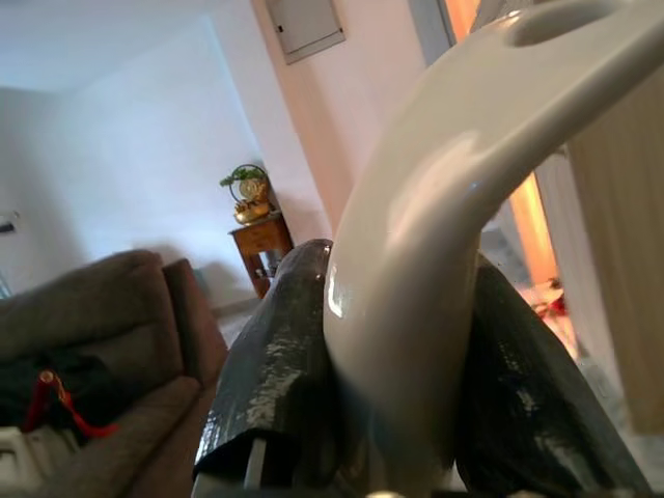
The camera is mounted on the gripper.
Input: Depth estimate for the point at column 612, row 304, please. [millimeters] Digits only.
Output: 1047
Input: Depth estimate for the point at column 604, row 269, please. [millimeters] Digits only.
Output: 1023
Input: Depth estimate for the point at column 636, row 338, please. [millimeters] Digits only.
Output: 1060
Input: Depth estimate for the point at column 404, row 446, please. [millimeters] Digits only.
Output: 63
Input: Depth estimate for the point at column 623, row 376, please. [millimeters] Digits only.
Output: 1106
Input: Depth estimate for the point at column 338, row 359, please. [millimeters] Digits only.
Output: 63
